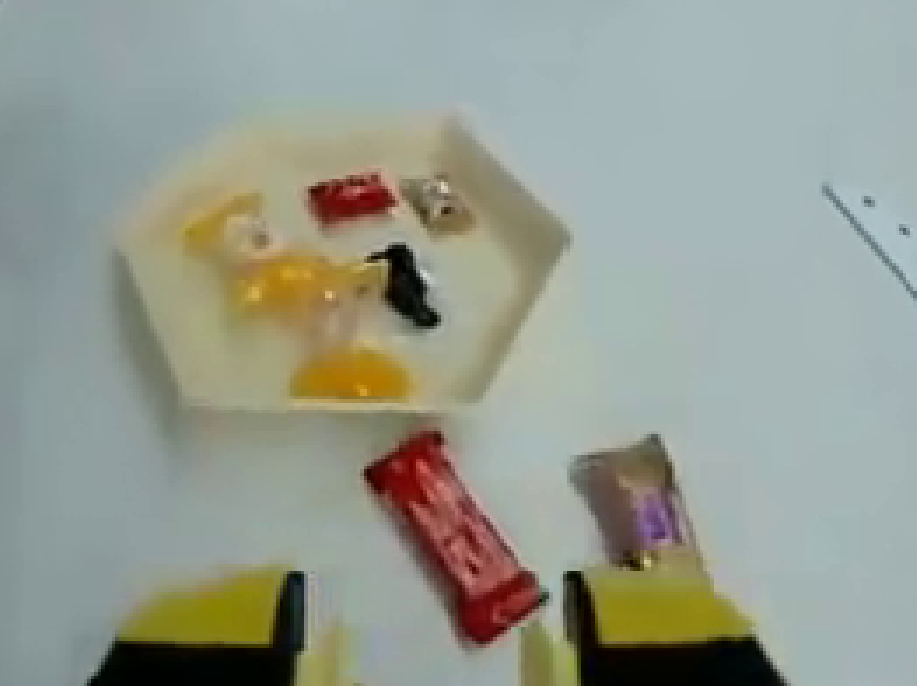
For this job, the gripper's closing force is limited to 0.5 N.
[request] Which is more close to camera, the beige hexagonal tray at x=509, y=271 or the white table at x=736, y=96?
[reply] The beige hexagonal tray is in front.
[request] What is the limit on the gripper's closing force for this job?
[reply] The closing force is limited to 0.5 N.
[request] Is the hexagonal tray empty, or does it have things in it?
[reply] It has several small wrapped items in it.
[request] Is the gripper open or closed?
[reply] The gripper is open, with a gap between its two fingers.
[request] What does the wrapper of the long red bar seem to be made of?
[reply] It seems to be made of thin, shiny plastic.
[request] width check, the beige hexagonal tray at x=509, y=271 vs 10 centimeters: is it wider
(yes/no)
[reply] yes
